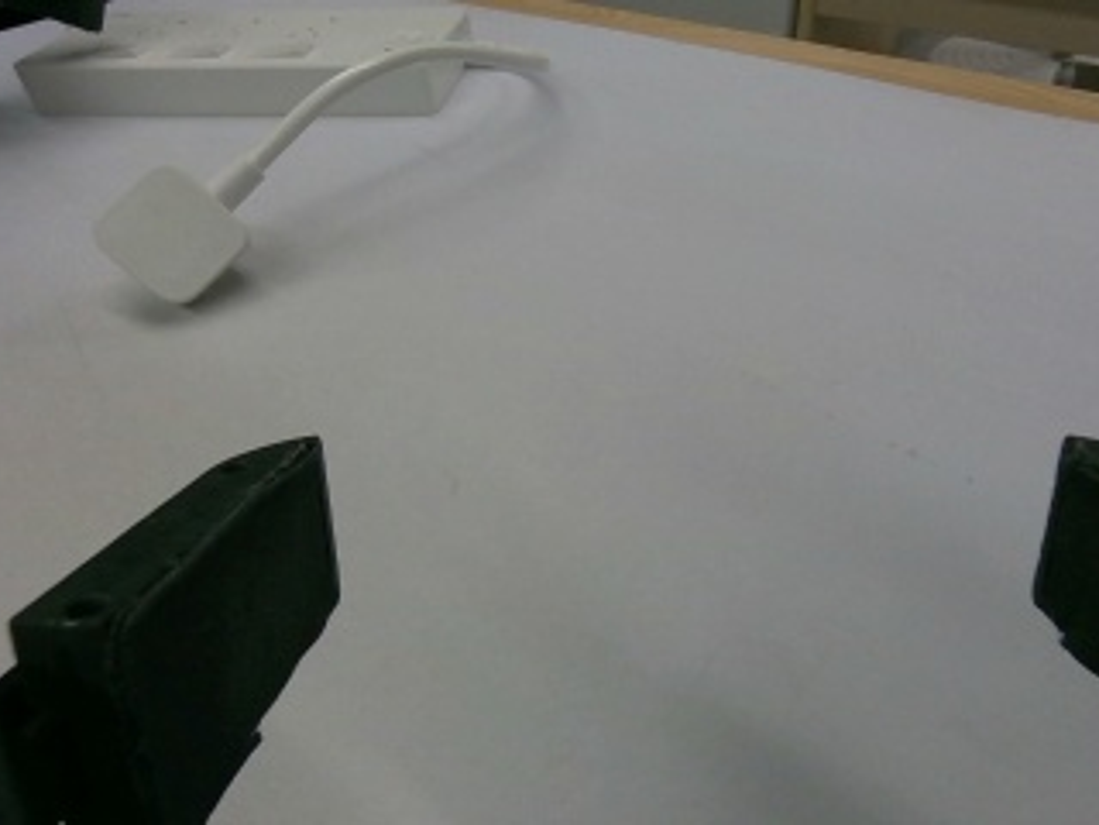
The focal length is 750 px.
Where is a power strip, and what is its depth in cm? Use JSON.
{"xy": [170, 60], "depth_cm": 36.4}
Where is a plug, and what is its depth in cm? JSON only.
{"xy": [170, 232], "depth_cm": 24.2}
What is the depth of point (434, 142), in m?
0.341
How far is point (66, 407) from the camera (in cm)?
21.9
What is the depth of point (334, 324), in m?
0.244
